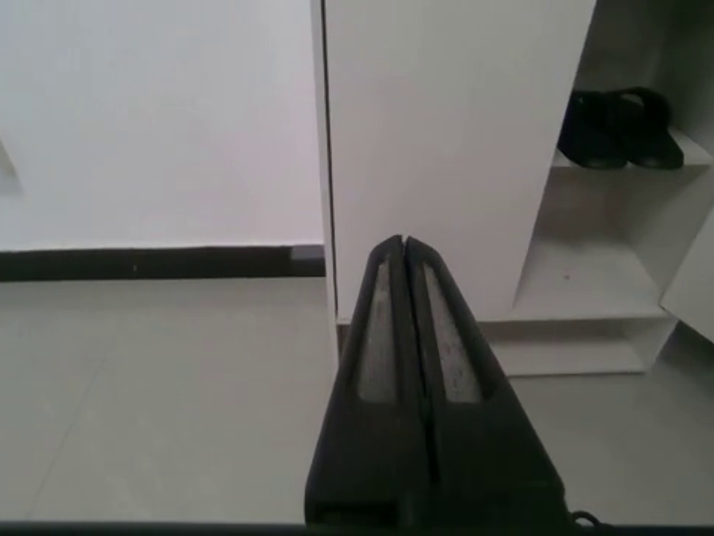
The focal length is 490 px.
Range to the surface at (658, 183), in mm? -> 815 mm
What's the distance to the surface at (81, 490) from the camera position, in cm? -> 73.2 cm
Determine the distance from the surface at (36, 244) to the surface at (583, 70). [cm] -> 111.5 cm
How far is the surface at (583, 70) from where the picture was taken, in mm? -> 814 mm
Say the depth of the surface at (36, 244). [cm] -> 101.7 cm
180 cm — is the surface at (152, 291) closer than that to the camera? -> Yes
